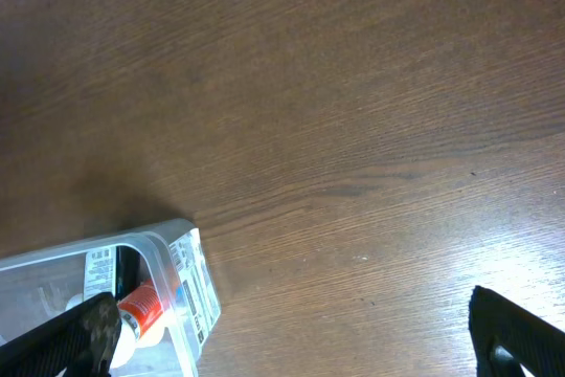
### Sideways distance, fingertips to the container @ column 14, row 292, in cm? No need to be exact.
31 left

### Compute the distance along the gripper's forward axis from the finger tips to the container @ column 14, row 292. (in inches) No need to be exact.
9

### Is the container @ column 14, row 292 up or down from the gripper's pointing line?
down

